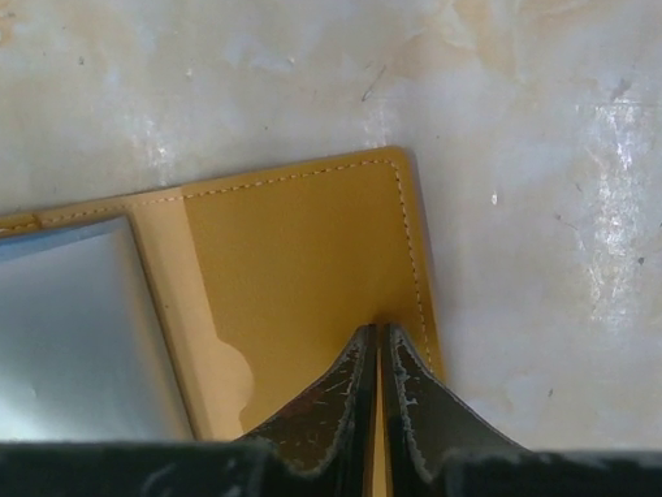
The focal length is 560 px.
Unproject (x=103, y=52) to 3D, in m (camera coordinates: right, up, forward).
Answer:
(-0.058, 0.050, 0.152)

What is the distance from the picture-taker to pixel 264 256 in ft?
0.499

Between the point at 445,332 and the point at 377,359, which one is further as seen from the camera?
the point at 445,332

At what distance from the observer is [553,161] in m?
0.133

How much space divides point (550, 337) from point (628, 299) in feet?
0.072

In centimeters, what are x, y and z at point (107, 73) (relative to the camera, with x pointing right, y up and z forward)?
(-5.7, 4.5, 15.3)

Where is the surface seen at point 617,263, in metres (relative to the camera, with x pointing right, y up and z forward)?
(0.072, -0.004, 0.135)

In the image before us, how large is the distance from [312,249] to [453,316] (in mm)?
41

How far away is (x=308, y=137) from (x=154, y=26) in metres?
0.047

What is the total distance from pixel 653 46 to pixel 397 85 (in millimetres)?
60

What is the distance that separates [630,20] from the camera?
12.1cm

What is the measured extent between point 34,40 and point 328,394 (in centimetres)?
12.5

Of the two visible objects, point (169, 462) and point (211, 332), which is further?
point (211, 332)

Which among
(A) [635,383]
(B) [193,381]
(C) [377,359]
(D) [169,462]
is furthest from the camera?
(B) [193,381]

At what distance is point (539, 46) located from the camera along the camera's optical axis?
0.127 metres

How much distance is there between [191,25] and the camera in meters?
0.145

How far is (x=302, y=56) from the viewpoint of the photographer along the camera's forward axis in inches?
5.53

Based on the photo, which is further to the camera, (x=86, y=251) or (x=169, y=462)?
(x=86, y=251)

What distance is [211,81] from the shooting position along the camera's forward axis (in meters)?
0.147

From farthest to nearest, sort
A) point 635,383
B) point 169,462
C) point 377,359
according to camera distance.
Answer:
point 635,383
point 377,359
point 169,462

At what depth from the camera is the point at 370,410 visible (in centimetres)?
8.8

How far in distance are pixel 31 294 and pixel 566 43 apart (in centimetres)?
14.5

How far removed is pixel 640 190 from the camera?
0.129 m
